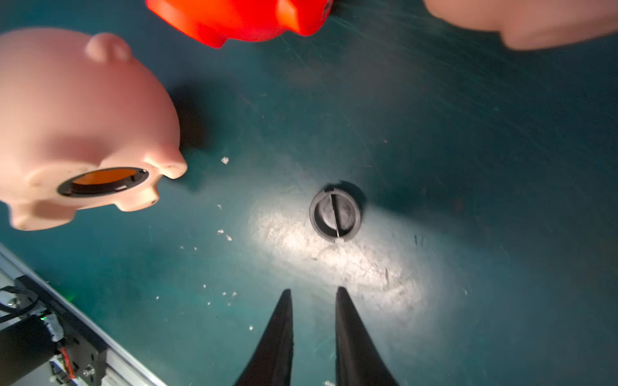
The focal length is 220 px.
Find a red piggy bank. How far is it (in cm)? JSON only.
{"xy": [213, 20], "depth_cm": 9.4}
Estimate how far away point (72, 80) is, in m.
0.104
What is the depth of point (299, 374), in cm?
18.2
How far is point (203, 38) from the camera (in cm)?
10.0
